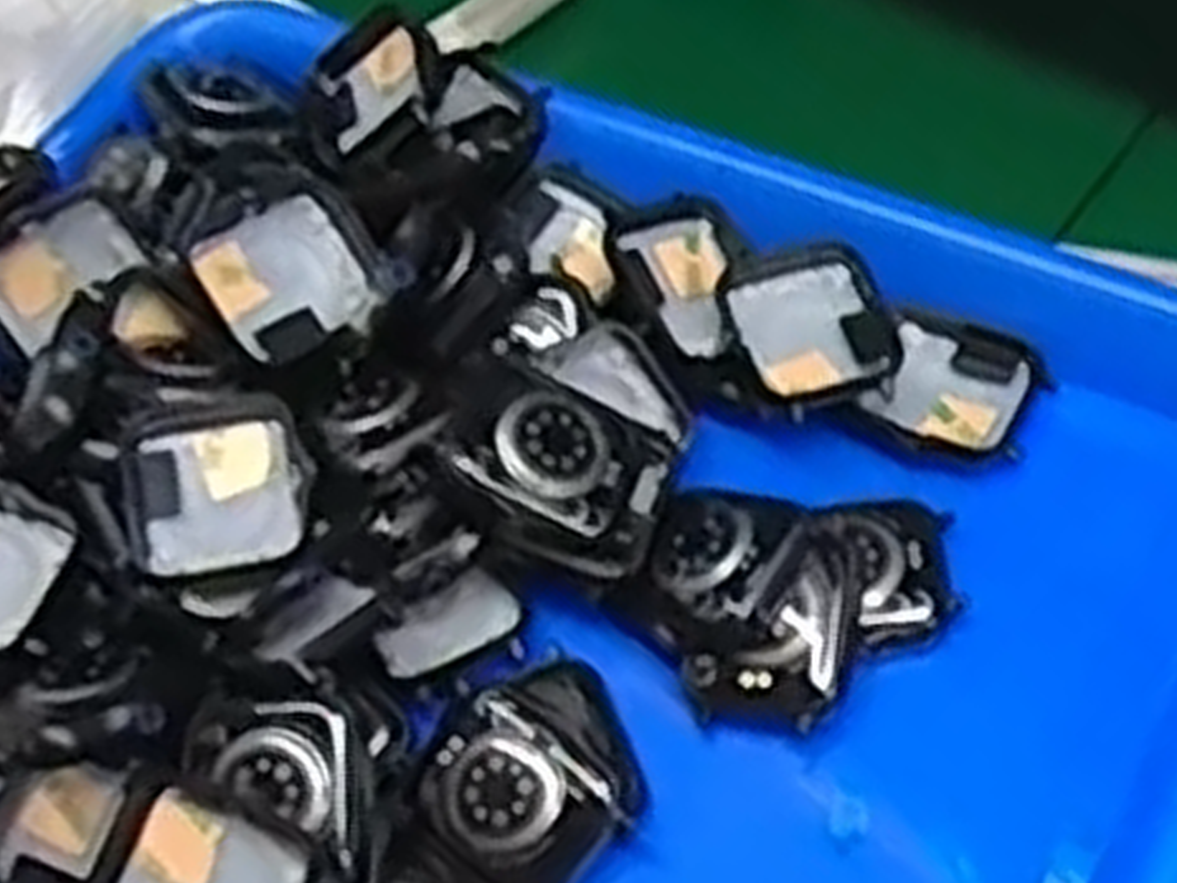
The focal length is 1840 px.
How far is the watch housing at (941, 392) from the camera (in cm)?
44.1
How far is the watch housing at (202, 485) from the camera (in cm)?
39.8
